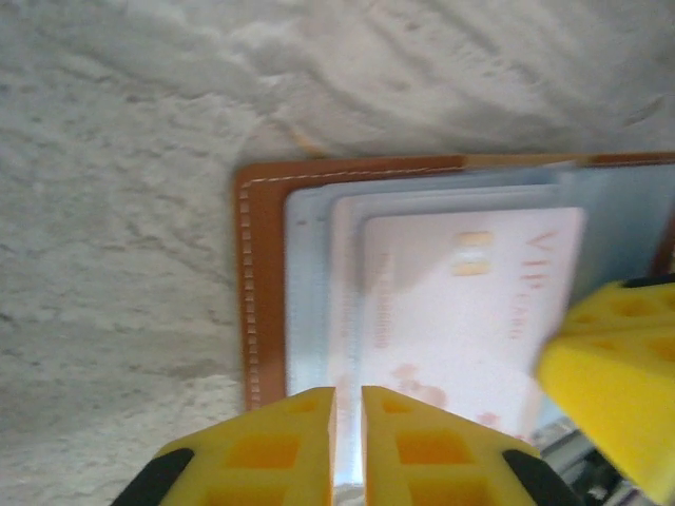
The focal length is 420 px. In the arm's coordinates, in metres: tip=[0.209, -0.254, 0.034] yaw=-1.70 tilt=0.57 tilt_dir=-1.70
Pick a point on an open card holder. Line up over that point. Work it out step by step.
Open card holder: at (265, 274)
Where the gripper would land: (314, 368)
Error right in the picture ≈ -0.009 m
Error up in the picture ≈ 0.027 m
Picture right, in the arm's axes = (cos(yaw), sin(yaw)) = (cos(-1.70), sin(-1.70)) = (-0.129, -0.992)
Picture up, in the arm's axes = (-sin(yaw), cos(yaw)) = (0.992, -0.129)
Move = error right · picture right + error up · picture up = -0.009 · (-0.129, -0.992) + 0.027 · (0.992, -0.129) = (0.028, 0.005) m
Target = tip + move = (0.209, -0.254) + (0.028, 0.005) = (0.237, -0.249) m
Length of the move = √(0.028² + 0.005²) = 0.028 m
Lined up to begin with (within 0.02 m)? 0.028 ≥ 0.02, so no
